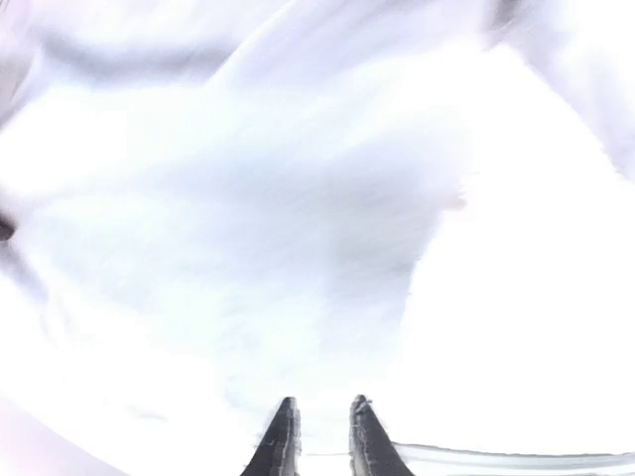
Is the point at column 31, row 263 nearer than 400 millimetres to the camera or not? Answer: yes
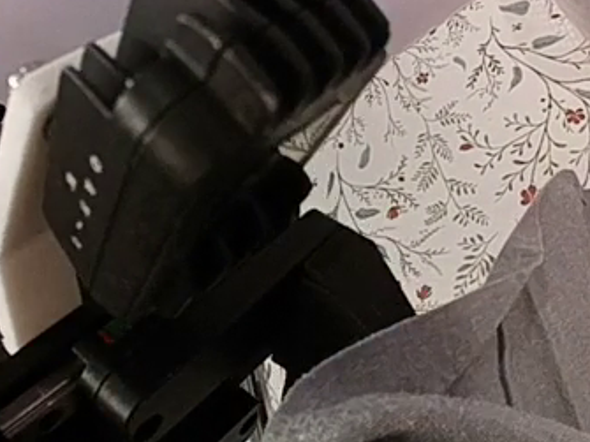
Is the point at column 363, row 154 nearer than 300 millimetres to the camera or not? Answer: no
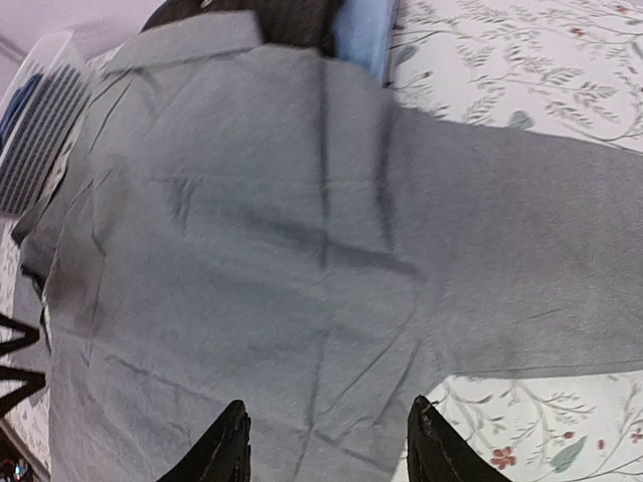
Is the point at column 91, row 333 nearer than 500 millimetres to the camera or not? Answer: yes
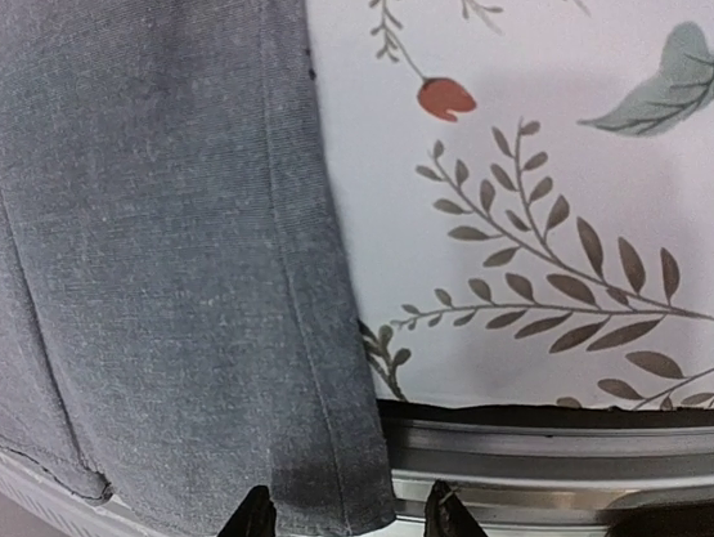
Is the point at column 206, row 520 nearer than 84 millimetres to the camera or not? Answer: no
